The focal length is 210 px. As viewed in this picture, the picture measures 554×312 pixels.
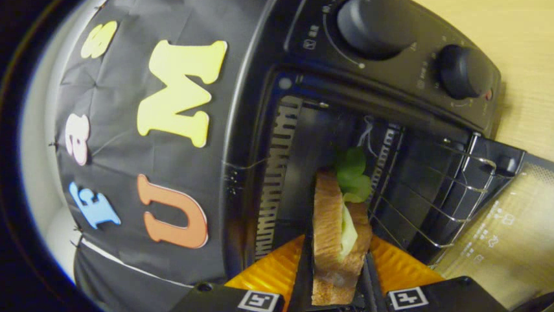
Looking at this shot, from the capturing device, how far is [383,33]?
62 mm

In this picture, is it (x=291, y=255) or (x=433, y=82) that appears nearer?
(x=433, y=82)

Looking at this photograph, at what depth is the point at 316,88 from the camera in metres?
0.089

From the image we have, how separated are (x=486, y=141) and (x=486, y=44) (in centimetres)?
13.1

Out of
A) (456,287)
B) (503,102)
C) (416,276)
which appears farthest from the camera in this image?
(503,102)

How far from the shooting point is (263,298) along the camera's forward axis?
0.066m

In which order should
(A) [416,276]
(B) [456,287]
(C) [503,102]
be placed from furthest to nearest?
(C) [503,102], (A) [416,276], (B) [456,287]

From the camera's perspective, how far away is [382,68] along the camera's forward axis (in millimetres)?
80

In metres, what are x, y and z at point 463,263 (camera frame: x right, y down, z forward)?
(0.152, 0.113, 0.101)

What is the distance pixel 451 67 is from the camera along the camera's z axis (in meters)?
0.069

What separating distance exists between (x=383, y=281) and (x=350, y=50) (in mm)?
127

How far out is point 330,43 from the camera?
7.7 cm

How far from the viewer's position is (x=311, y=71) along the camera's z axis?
84 mm

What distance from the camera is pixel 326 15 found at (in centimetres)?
7.1

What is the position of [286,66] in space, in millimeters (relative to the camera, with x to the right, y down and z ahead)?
(2, -44, 83)

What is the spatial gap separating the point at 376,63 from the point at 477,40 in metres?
0.183

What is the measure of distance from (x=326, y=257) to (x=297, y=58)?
112 mm

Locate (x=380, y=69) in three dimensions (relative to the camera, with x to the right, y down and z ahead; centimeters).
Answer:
(4.5, -4.7, 8.0)

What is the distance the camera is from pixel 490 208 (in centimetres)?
9.4

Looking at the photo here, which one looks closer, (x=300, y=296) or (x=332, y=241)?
(x=300, y=296)

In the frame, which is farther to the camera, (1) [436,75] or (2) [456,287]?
(1) [436,75]
